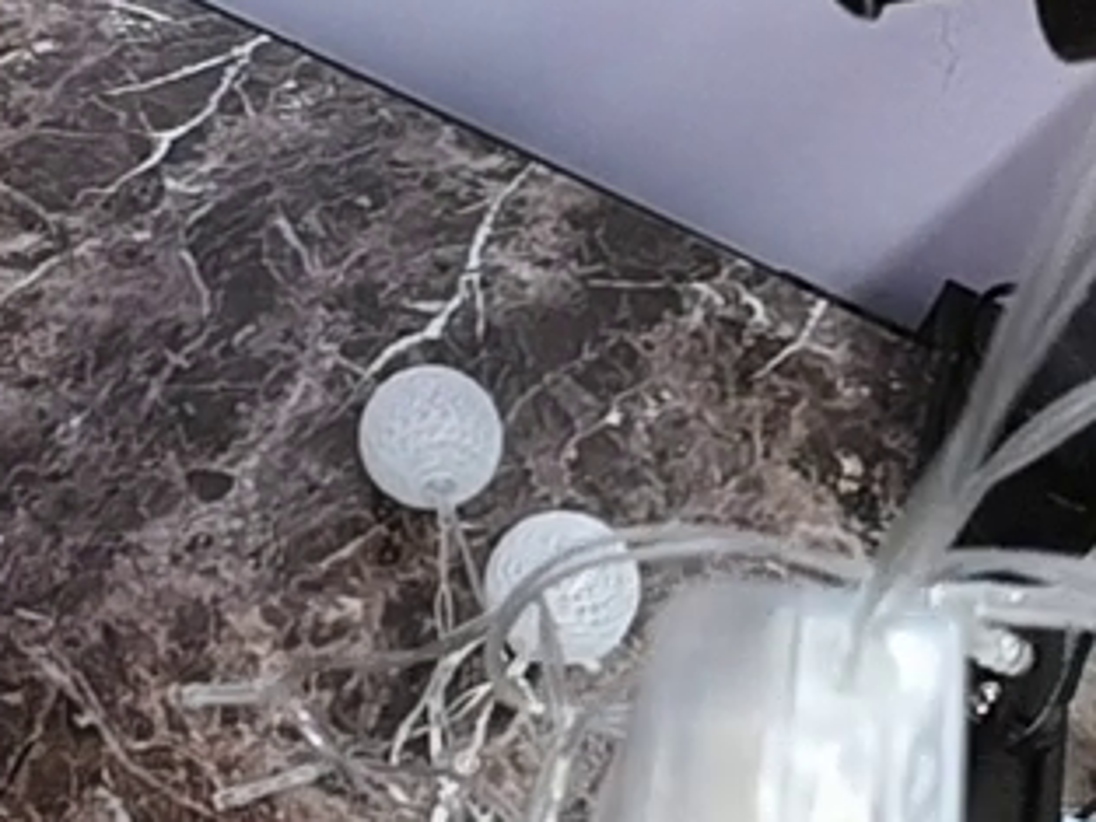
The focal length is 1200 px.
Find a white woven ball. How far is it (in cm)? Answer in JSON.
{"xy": [425, 421], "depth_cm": 40.0}
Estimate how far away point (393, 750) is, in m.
0.340
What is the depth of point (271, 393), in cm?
43.7
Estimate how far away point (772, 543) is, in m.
0.469
